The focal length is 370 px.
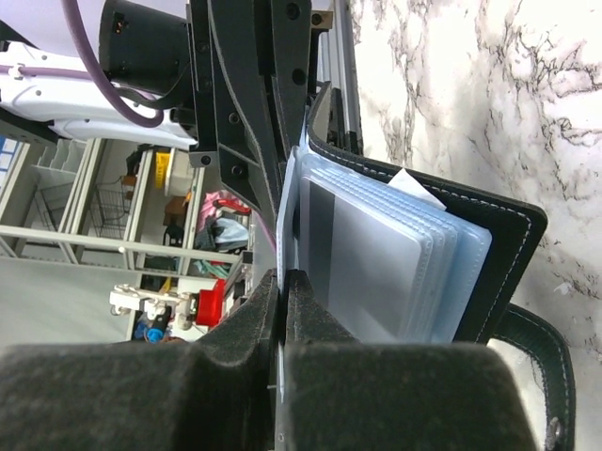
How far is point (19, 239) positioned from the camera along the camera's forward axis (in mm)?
2052

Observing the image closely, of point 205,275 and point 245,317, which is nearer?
point 245,317

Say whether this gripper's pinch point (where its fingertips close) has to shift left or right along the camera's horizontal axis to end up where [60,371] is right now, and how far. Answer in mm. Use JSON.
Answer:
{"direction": "left", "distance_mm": 16}

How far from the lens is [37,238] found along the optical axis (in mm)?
1865

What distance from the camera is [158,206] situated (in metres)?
2.380

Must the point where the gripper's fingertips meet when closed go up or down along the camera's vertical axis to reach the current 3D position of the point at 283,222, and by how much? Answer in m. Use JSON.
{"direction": "up", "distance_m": 0.022}

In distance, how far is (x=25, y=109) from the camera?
35.6 cm

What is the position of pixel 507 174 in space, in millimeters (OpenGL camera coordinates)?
(125, 33, -224)

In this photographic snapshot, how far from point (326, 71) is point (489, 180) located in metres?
0.417

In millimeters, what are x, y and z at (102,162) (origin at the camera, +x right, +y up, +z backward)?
(-1227, 404, -2233)

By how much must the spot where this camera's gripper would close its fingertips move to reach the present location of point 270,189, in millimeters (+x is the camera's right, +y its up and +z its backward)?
(-9, 37, -14)

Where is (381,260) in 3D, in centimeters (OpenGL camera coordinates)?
(2.6, -1.1, -12.6)

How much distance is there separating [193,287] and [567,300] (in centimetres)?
233.0

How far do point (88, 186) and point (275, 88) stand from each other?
2.249 meters

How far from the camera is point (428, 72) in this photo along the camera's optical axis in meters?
0.319

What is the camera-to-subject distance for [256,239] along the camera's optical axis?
0.898 meters

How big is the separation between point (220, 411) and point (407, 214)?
8.7 centimetres

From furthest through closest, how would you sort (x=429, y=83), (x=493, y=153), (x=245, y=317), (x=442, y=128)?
(x=429, y=83) > (x=442, y=128) > (x=493, y=153) > (x=245, y=317)

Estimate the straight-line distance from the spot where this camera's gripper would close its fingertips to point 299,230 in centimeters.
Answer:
1.9

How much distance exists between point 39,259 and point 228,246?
3.739 feet

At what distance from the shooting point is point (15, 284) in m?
2.231

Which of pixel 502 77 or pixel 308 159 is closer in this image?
pixel 308 159

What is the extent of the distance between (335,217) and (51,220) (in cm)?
245.4

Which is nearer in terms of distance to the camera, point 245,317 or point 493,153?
point 245,317

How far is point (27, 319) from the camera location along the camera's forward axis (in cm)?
221.0

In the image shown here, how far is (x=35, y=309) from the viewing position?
223.3cm

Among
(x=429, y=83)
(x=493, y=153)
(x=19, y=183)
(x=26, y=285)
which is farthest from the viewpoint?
(x=26, y=285)
